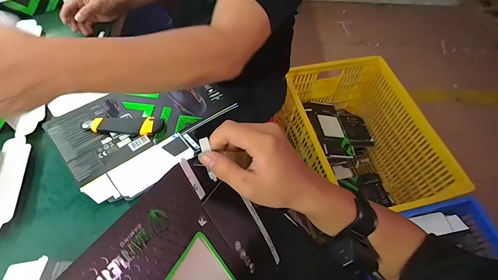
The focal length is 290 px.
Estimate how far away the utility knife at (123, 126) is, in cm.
60.2
